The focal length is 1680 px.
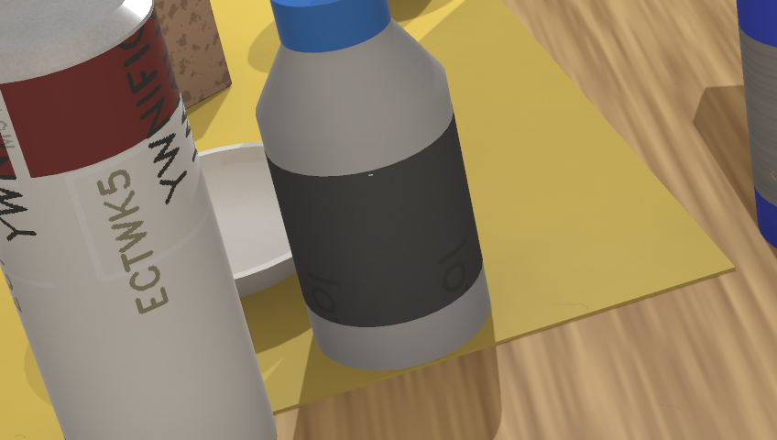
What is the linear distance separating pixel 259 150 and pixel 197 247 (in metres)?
0.16

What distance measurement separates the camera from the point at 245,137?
0.61 m

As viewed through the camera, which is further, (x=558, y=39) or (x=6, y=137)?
(x=558, y=39)

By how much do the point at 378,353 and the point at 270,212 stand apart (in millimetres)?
99

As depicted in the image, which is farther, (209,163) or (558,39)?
(558,39)

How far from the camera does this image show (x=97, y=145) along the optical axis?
0.37 meters

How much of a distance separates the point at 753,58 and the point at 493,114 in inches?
5.70

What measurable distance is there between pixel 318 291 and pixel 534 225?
8.6 cm

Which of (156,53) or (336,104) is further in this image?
(336,104)

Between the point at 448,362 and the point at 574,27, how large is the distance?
208 mm

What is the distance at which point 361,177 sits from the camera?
0.43m

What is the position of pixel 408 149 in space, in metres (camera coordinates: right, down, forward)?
(0.005, -0.018, 0.435)

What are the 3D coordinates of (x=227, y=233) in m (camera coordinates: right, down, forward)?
(-0.052, 0.004, 0.541)

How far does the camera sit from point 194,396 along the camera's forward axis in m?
0.41

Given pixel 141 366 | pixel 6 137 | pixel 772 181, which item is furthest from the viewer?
pixel 772 181

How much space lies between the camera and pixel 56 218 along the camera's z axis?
378 millimetres

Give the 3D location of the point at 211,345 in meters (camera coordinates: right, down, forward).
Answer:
(-0.043, 0.030, 0.408)

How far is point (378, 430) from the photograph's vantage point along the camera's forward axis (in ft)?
1.46

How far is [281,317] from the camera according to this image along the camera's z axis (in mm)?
500

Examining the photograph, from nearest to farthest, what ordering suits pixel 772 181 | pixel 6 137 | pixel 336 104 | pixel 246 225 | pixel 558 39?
pixel 6 137 → pixel 336 104 → pixel 772 181 → pixel 246 225 → pixel 558 39

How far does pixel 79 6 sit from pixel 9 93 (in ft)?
0.09

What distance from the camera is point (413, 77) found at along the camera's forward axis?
436mm

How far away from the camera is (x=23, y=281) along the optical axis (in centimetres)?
39.3
